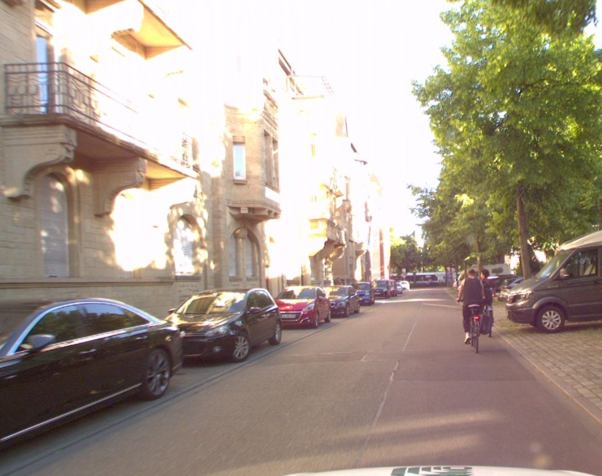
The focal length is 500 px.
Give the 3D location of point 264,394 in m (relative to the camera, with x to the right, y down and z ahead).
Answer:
(-0.45, 2.22, 7.33)

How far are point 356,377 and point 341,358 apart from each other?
2123 mm

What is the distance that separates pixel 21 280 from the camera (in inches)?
416

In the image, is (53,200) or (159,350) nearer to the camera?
(159,350)

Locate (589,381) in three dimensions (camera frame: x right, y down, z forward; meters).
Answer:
(3.97, 1.96, 6.05)

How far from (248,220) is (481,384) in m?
15.9

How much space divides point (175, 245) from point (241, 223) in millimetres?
4122

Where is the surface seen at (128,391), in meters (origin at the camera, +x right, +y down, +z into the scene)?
(-2.21, 2.08, 7.37)

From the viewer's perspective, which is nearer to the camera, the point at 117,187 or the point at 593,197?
the point at 117,187

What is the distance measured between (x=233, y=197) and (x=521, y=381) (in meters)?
14.8

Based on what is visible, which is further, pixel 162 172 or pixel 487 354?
pixel 162 172

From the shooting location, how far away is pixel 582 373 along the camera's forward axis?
258 inches

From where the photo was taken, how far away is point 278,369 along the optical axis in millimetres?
9471

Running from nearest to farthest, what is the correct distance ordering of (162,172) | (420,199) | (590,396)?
(590,396) < (162,172) < (420,199)

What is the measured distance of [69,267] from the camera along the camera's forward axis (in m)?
12.1

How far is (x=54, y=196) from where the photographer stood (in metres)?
11.9

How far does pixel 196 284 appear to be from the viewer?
1784 cm

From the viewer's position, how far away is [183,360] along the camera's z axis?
28.0ft

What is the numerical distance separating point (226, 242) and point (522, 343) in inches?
476

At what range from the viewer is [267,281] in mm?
25835

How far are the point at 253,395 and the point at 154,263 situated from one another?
26.6 feet

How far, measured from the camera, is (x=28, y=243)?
10.8 meters

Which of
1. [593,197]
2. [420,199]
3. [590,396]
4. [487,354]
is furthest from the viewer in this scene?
[420,199]
